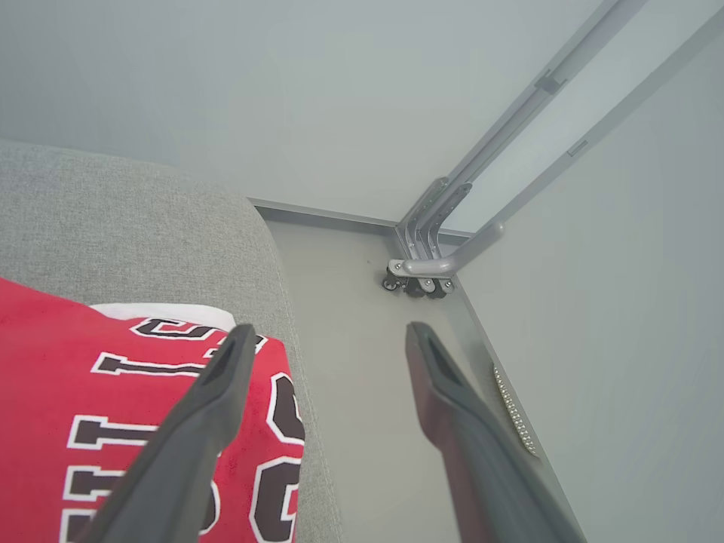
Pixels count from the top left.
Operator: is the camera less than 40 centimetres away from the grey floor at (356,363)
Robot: No
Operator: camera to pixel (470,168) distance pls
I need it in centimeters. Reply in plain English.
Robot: Approximately 81.4 centimetres.
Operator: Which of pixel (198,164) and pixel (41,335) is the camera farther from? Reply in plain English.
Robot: Pixel (198,164), by depth.
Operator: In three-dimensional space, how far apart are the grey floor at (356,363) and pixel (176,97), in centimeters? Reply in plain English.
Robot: I'd say 55.6 centimetres.
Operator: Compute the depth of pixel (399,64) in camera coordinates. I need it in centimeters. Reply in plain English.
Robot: That's 60.2 centimetres.
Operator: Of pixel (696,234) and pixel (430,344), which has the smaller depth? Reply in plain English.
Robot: Closer: pixel (430,344)
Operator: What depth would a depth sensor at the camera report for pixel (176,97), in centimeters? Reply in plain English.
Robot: The depth is 53.1 centimetres.
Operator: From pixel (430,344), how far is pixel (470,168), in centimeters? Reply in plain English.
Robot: Estimated: 78.0 centimetres.
